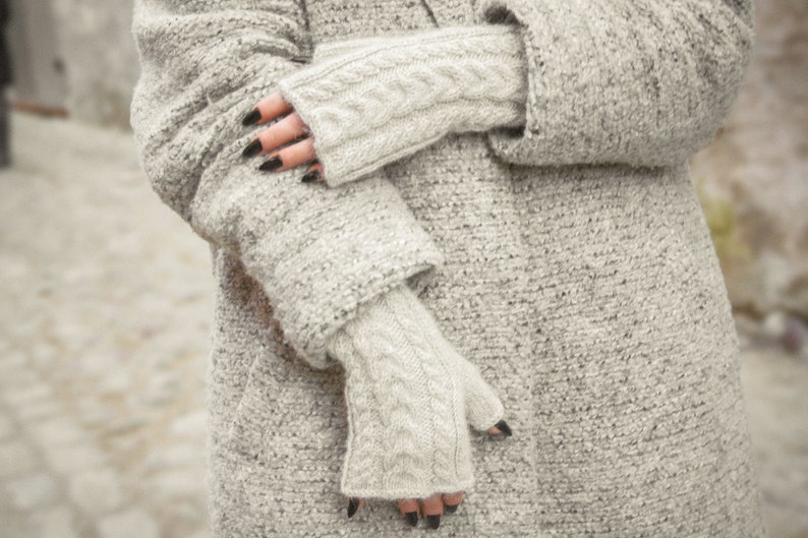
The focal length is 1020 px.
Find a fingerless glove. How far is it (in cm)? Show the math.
Location: (407, 401)
Opposite edges: (389, 291), (423, 496)
Apparent size = √((423 - 389)² + (496 - 291)²) = 208 px
True size ≈ 15.4 cm
Depth = focal length · true size / apparent size = 1020 · 15.4 / 208 = 75.5 cm
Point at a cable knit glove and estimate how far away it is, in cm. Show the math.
Location: (408, 94)
Opposite edges: (306, 122), (524, 63)
Apparent size = √((524 - 306)² + (122 - 63)²) = 226 px
True size ≈ 17.1 cm
Depth = focal length · true size / apparent size = 1020 · 17.1 / 226 = 77.2 cm
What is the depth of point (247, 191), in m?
0.766
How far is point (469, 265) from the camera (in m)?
0.817
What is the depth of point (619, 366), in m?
0.855
